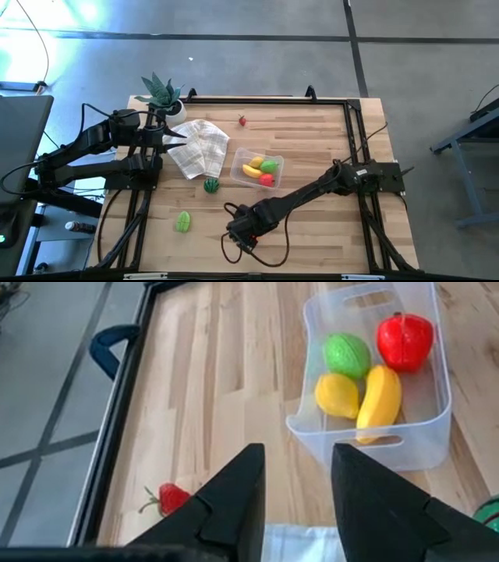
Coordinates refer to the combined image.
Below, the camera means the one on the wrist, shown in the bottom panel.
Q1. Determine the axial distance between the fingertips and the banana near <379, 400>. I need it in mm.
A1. About 272 mm.

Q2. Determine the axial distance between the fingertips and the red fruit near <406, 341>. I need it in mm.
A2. About 293 mm.

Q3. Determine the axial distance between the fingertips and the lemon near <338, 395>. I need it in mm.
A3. About 288 mm.

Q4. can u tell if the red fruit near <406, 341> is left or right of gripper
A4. For the red fruit near <406, 341>, it's right.

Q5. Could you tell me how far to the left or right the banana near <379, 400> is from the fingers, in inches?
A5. 3.7 in right to line up with the banana near <379, 400>.

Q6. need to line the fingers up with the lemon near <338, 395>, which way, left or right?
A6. It's right for the lemon near <338, 395>.

